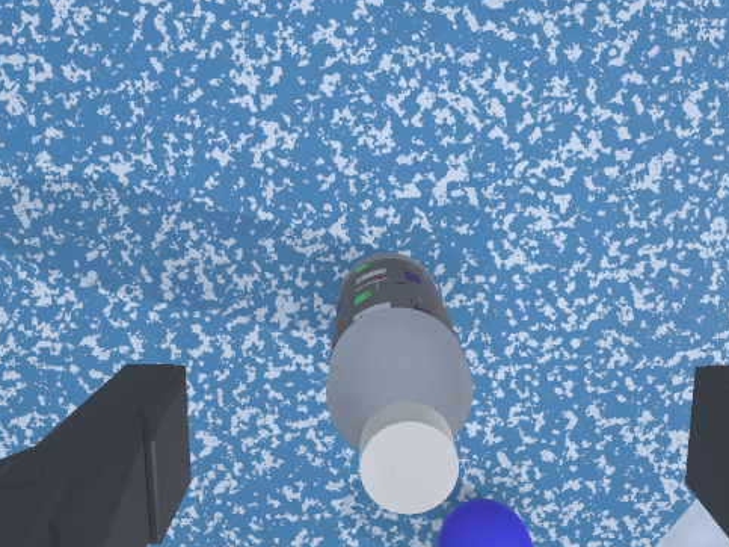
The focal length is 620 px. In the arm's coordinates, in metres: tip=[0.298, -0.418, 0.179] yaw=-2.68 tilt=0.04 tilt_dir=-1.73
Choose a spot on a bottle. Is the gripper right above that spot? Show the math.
Bottle: pixel (399, 383)
Going straight down, the gripper lands at: (386, 205)
Offset right in the image ≈ 0.000 m
Offset up in the image ≈ -0.039 m
Image right, in the arm's axes = (cos(yaw), sin(yaw)) = (cos(-2.68), sin(-2.68)) = (-0.895, -0.445)
Image up, in the arm's axes = (-sin(yaw), cos(yaw)) = (0.445, -0.895)
Move = offset right · image right + offset up · image up = 0.000 · (-0.895, -0.445) + (-0.039) · (0.445, -0.895) = (-0.017, 0.035) m
Goal = tip + move = (0.298, -0.418) + (-0.017, 0.035) = (0.281, -0.383) m
Distance to move = √((-0.017)² + 0.035²) = 0.039 m
Lined up (within 0.02 m)? 0.039 ≥ 0.02, so no
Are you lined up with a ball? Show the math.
Ball: pixel (483, 534)
Going straight down, the gripper lands at: (386, 205)
Offset right in the image ≈ 0.050 m
Offset up in the image ≈ -0.170 m
Image right, in the arm's axes = (cos(yaw), sin(yaw)) = (cos(-2.68), sin(-2.68)) = (-0.895, -0.445)
Image up, in the arm's axes = (-sin(yaw), cos(yaw)) = (0.445, -0.895)
Move = offset right · image right + offset up · image up = 0.050 · (-0.895, -0.445) + (-0.170) · (0.445, -0.895) = (-0.120, 0.130) m
Goal = tip + move = (0.298, -0.418) + (-0.120, 0.130) = (0.178, -0.288) m
Distance to move = √((-0.120)² + 0.130²) = 0.177 m
Lined up (within 0.02 m)? 0.177 ≥ 0.02, so no
